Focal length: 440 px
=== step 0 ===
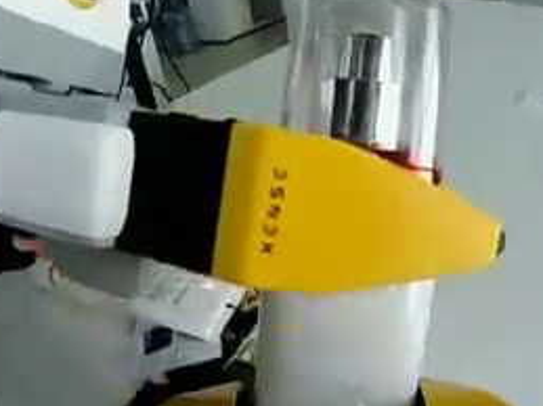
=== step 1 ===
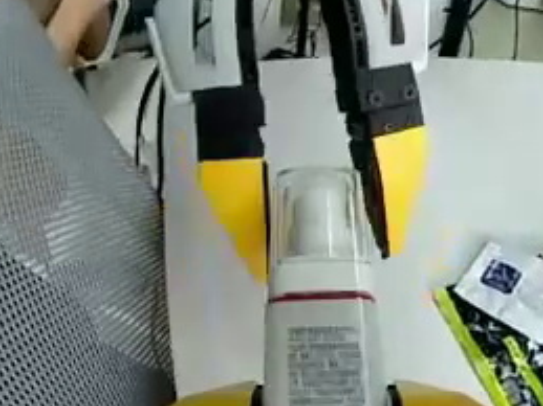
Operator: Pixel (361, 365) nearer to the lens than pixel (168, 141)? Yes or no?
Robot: Yes.
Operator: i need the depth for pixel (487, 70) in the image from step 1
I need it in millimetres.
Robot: 466 mm.
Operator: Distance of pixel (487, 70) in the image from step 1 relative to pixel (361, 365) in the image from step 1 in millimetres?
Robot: 482 mm.
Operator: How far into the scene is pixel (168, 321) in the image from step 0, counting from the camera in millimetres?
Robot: 270 mm.
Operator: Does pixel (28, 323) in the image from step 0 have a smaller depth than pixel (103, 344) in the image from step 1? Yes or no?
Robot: No.
